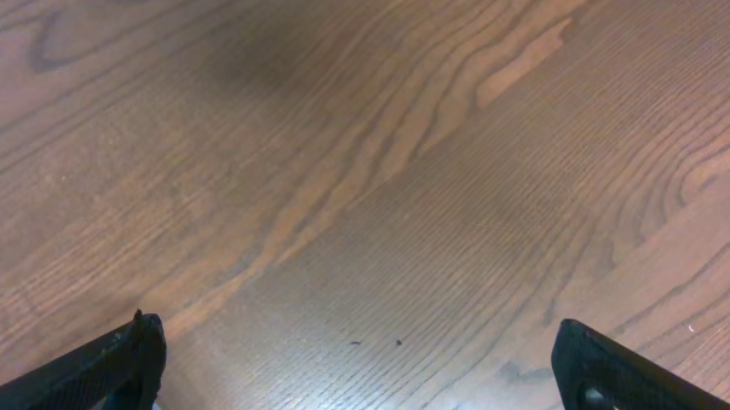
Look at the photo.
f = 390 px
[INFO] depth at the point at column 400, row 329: 13 inches
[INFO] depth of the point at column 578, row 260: 13 inches
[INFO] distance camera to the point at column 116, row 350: 3 inches
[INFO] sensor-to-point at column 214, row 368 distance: 12 inches
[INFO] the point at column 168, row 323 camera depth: 12 inches
